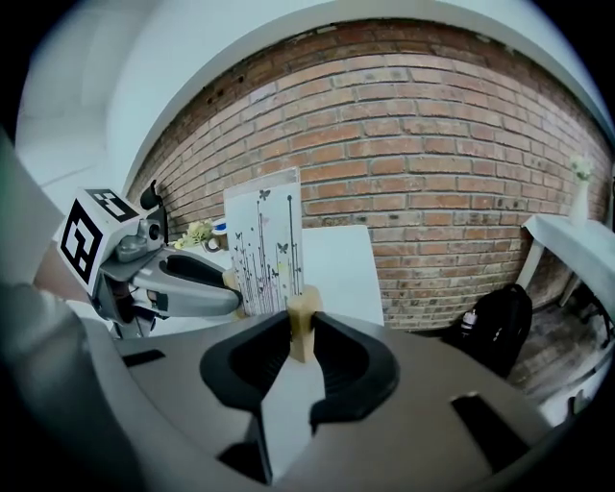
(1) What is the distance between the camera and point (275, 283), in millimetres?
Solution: Roughly 111 millimetres from the viewpoint.
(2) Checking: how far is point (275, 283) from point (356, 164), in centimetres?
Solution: It's about 45.1 centimetres.
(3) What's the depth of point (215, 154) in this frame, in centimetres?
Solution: 54.4 centimetres or so.
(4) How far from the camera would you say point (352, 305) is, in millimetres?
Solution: About 169 millimetres from the camera.
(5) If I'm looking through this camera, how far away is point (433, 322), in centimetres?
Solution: The depth is 57.7 centimetres.
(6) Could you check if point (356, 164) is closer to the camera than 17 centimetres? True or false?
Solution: False.
